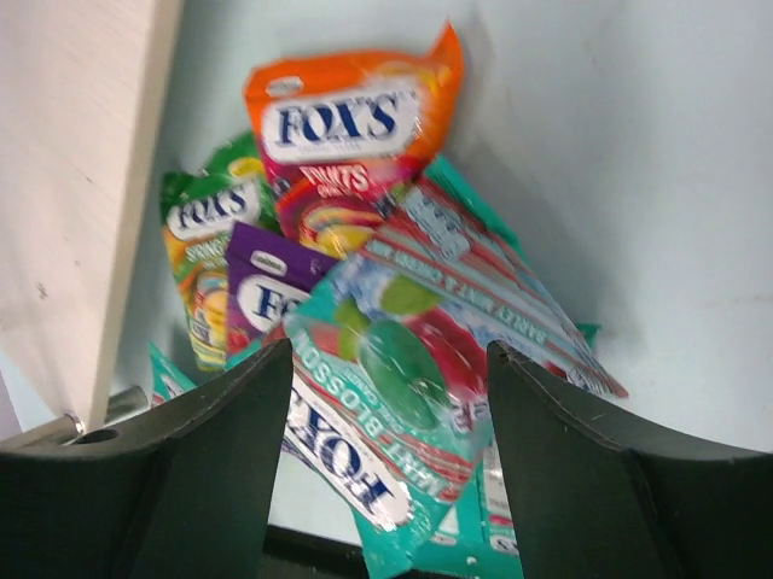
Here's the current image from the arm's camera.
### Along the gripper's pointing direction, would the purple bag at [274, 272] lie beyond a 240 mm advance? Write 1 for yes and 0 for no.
0

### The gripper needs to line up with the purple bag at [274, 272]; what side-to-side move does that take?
7 cm left.

